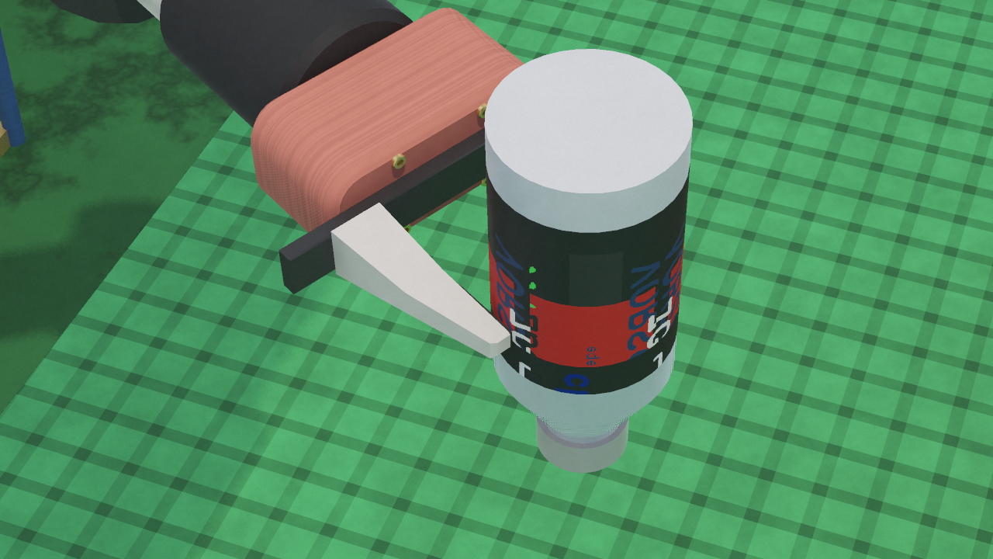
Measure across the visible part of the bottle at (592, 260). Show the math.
True size ≈ 5.5 cm
Endpoints: (489, 260), (682, 260)
Size in the image = 682 - 489 = 193 px
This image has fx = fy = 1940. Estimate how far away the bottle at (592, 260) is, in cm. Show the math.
Depth = focal length · true size / size in the image = 1940 · 5.5 / 193 = 55.3 cm
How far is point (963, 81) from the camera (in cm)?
244.9
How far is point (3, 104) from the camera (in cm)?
107.2
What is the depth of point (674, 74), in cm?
246.1
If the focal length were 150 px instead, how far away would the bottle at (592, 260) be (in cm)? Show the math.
Depth = focal length · true size / size in the image = 150 · 5.5 / 193 = 4.3 cm
